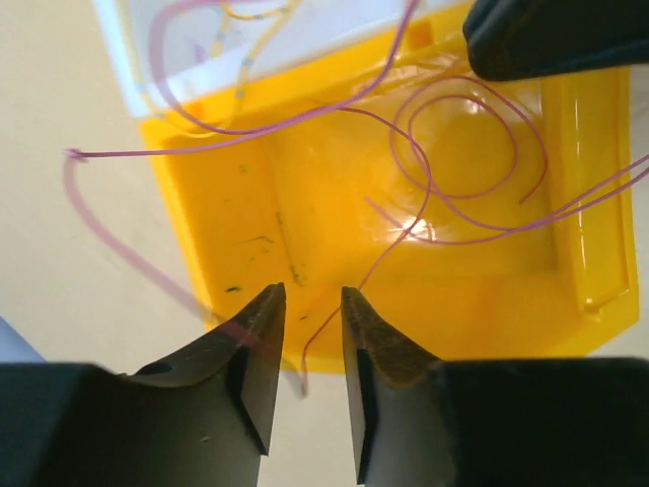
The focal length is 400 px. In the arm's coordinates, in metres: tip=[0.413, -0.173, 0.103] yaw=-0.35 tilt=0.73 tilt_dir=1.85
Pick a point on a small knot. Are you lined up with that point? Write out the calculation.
Small knot: pixel (75, 154)
Going straight down, the gripper lands at: (387, 236)
Gap right in the picture ≈ -0.266 m
Gap up in the picture ≈ 0.035 m
Picture right, in the arm's axes = (cos(yaw), sin(yaw)) = (cos(-0.35), sin(-0.35)) = (0.939, -0.343)
Picture up, in the arm's axes = (-sin(yaw), cos(yaw)) = (0.343, 0.939)
Move = gap right * picture right + gap up * picture up = -0.266 * (0.939, -0.343) + 0.035 * (0.343, 0.939) = (-0.238, 0.124) m
Target = tip + move = (0.413, -0.173) + (-0.238, 0.124) = (0.175, -0.049) m
Distance to move = sqrt((-0.238)^2 + 0.124^2) = 0.268 m
Lined up (within 0.02 m)? 0.268 >= 0.02, so no
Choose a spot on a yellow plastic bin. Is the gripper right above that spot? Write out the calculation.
Yellow plastic bin: pixel (271, 208)
Going straight down, the gripper lands at: (387, 236)
Gap right in the picture ≈ -0.066 m
Gap up in the picture ≈ 0.012 m
Picture right, in the arm's axes = (cos(yaw), sin(yaw)) = (cos(-0.35), sin(-0.35)) = (0.939, -0.343)
Picture up, in the arm's axes = (-sin(yaw), cos(yaw)) = (0.343, 0.939)
Move = gap right * picture right + gap up * picture up = -0.066 * (0.939, -0.343) + 0.012 * (0.343, 0.939) = (-0.058, 0.034) m
Target = tip + move = (0.413, -0.173) + (-0.058, 0.034) = (0.355, -0.139) m
Distance to move = sqrt((-0.058)^2 + 0.034^2) = 0.067 m
Lined up (within 0.02 m)? 0.067 >= 0.02, so no
